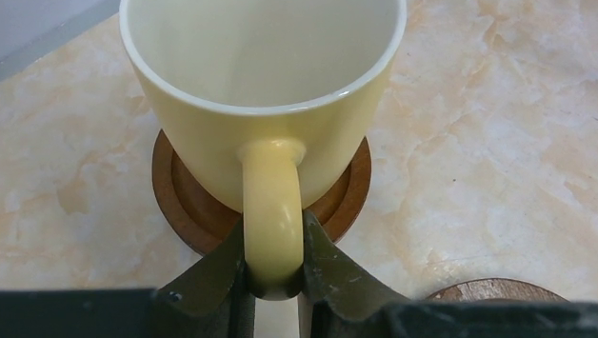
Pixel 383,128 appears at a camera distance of 230mm.
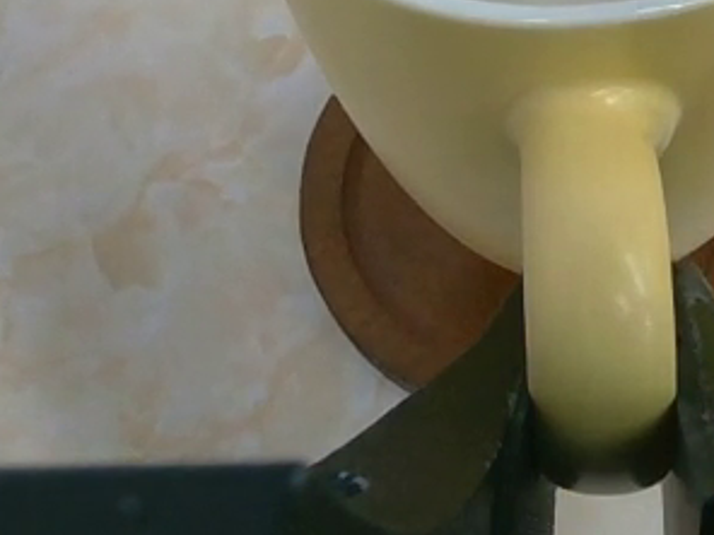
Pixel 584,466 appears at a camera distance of 100mm.
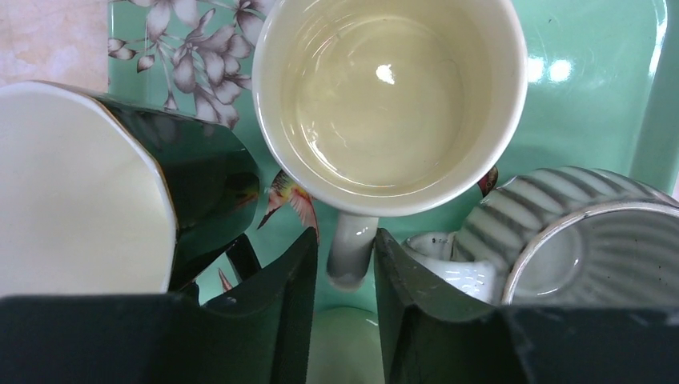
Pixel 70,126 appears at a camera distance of 102mm.
